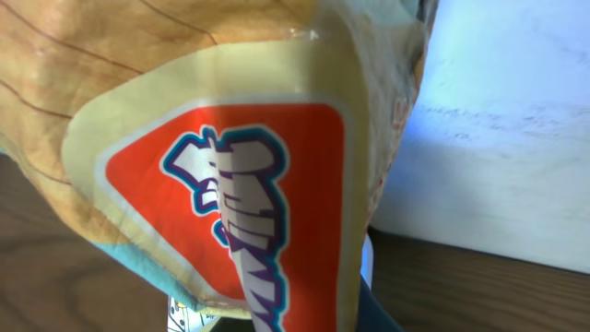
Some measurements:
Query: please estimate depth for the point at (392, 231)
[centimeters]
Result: about 26.2 cm
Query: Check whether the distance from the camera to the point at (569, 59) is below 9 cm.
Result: nope
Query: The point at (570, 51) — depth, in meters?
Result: about 0.115 m
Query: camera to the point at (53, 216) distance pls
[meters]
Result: about 0.288 m
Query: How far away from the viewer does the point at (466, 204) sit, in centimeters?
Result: about 20.2 cm
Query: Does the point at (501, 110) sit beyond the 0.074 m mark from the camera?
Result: yep
